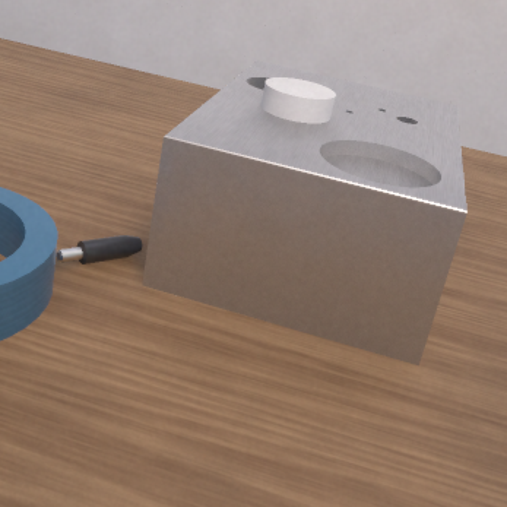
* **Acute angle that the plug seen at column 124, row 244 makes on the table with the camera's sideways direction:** 36°
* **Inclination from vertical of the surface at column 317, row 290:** 0°
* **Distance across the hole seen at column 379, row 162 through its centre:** 0.05 m
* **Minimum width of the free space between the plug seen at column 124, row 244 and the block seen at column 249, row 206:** 0.01 m
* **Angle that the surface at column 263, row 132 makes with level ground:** 0°
